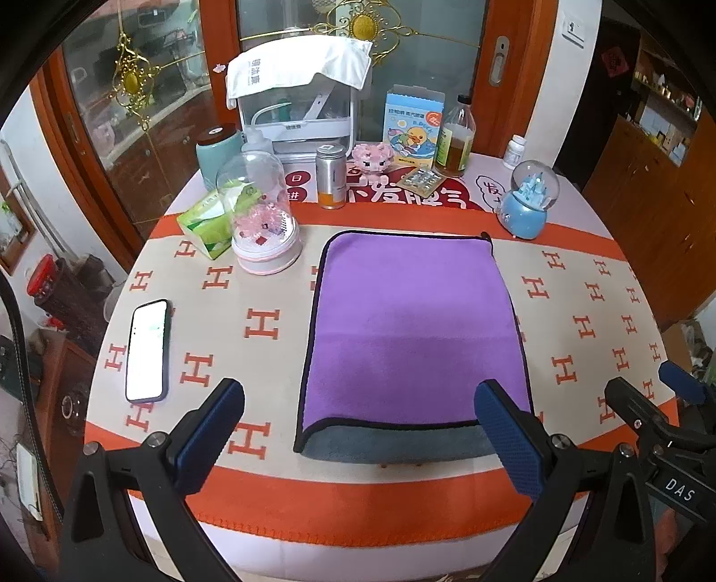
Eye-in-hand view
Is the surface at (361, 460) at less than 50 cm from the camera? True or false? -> True.
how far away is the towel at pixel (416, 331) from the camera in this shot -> 34.7 cm.
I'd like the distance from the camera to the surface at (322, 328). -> 34.5 cm.
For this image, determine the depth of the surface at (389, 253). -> 41.5 cm.
